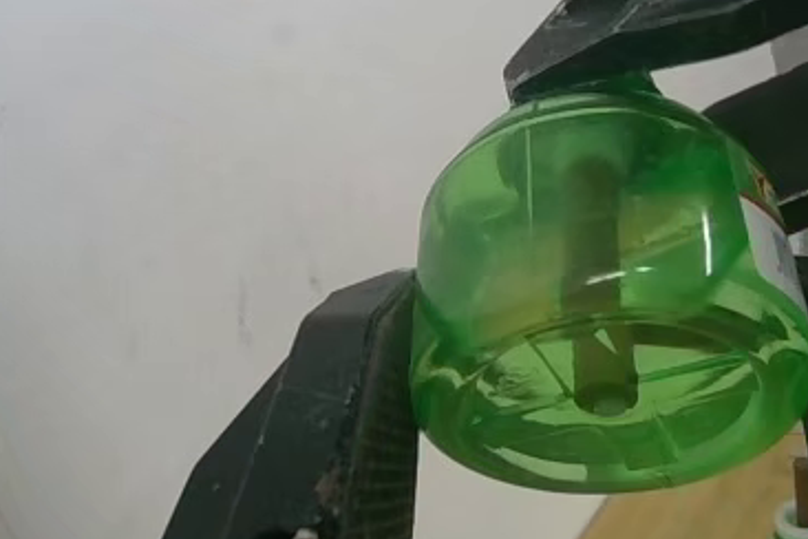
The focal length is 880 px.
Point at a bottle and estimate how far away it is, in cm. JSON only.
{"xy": [612, 328], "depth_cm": 8.1}
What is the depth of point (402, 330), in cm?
9.2
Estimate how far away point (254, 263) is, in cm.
30.7
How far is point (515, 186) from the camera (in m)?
0.092
